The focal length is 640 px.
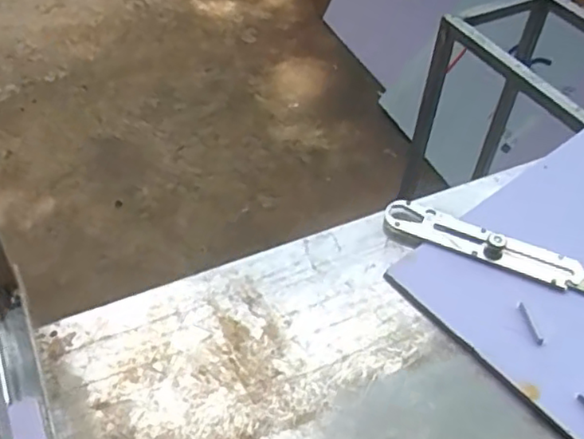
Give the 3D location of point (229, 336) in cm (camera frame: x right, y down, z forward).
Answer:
(-4.0, 7.2, 39.8)

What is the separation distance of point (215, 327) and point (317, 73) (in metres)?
1.456

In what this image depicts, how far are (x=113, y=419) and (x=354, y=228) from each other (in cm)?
20.5

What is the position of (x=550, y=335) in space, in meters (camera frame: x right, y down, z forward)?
(0.155, 0.069, 0.391)

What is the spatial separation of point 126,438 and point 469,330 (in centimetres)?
21.2

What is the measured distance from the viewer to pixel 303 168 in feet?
5.147

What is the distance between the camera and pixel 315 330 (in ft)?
1.317

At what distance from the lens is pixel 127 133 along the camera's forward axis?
165.3 cm

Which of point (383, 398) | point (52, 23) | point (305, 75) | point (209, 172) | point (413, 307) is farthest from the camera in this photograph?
point (52, 23)

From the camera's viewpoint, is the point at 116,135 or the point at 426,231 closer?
the point at 426,231

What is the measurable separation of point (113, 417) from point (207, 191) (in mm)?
1179

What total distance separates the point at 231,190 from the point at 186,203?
0.113m

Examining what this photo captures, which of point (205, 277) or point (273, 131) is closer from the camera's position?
point (205, 277)

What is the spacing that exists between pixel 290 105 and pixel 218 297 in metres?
1.313

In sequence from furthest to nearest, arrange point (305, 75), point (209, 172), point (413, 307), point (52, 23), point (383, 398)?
point (52, 23)
point (305, 75)
point (209, 172)
point (413, 307)
point (383, 398)

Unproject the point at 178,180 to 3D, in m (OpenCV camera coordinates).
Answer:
(-0.278, -0.095, 1.535)

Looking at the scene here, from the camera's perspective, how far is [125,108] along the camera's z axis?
170.2cm

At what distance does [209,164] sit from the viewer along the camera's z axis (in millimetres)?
1569

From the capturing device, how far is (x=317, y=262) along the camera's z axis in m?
0.433

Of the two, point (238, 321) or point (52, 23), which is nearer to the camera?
point (238, 321)

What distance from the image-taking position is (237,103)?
5.564 ft

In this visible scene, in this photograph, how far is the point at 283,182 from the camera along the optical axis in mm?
1543

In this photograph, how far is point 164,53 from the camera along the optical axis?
1.832m
